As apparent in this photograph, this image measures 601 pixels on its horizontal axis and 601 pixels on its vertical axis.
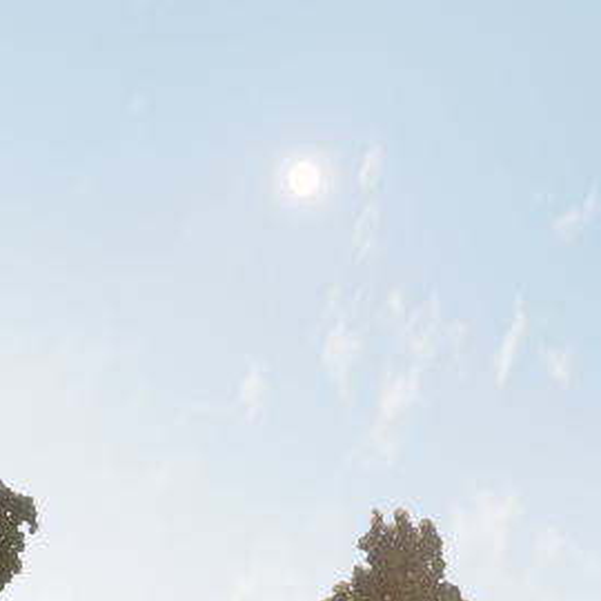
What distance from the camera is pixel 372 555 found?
6896 cm

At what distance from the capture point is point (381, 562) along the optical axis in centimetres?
6944

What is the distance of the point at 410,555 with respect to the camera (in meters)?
68.2

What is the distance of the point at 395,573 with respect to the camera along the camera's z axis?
223ft
